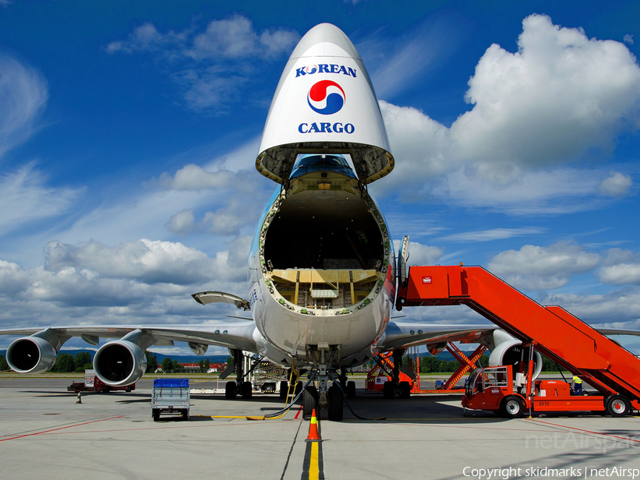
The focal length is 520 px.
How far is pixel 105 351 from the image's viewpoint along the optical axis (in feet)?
52.4

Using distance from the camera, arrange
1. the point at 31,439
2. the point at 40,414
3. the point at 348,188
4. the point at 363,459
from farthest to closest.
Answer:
1. the point at 40,414
2. the point at 348,188
3. the point at 31,439
4. the point at 363,459

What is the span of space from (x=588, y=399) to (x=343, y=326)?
6980 millimetres

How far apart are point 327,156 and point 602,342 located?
832 cm

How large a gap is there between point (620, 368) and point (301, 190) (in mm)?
9061

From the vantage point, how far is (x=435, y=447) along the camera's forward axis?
755cm

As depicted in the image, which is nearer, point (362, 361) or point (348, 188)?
point (348, 188)

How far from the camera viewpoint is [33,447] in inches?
295

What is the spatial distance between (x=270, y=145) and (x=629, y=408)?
35.6 ft

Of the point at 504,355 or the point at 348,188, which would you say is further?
the point at 504,355

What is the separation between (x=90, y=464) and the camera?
20.4 ft

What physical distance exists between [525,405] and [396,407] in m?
4.15

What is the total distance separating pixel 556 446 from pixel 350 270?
450cm

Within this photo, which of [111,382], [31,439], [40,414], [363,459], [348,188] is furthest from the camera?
[111,382]

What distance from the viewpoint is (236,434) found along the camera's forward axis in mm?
9037

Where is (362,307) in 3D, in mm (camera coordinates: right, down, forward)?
(789, 1264, 9717)

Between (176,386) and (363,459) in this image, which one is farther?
(176,386)

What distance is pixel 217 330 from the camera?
53.4ft

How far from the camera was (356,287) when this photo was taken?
10.7 m

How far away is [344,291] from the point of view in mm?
10504

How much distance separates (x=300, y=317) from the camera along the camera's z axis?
9.74 meters

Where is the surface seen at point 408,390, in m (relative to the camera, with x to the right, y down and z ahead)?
(3.59, 6.16, 21.17)

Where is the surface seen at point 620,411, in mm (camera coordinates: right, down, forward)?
(7289, 4164, 12597)
